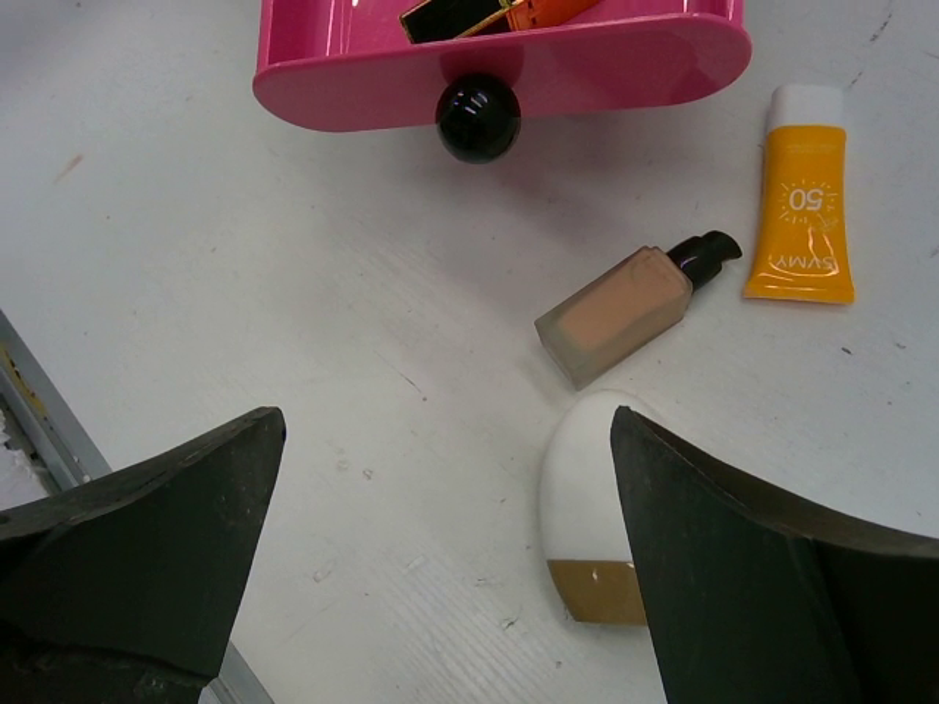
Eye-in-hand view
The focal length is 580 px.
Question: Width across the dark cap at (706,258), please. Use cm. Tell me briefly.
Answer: The dark cap at (706,258) measures 2.0 centimetres across.

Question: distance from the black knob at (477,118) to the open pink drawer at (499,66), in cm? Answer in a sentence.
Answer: The estimated distance from the open pink drawer at (499,66) to the black knob at (477,118) is 2.0 centimetres.

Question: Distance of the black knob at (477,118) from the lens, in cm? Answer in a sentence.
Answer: From the viewpoint of this photo, the black knob at (477,118) is 19.4 centimetres away.

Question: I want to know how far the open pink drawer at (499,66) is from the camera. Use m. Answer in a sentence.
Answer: Relative to the camera, the open pink drawer at (499,66) sits at a depth of 0.196 metres.

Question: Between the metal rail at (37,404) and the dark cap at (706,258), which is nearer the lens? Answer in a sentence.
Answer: Out of the dark cap at (706,258) and the metal rail at (37,404), closest to the camera is the dark cap.

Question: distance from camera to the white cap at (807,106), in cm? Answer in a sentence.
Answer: The white cap at (807,106) lies at roughly 28.5 centimetres from the camera.

